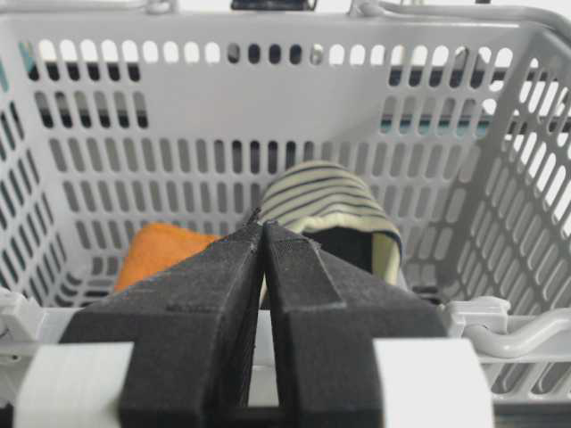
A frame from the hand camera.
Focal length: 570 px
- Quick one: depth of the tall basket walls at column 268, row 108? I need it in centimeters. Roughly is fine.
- 45 centimeters
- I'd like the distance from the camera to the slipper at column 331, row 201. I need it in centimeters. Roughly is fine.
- 42 centimeters
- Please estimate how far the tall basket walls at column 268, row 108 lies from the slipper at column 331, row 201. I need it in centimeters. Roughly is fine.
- 9 centimeters
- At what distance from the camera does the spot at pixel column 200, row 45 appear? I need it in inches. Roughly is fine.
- 16 inches
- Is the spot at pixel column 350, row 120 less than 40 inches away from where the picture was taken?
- yes
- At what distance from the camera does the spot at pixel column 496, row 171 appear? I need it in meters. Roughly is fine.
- 0.48 meters
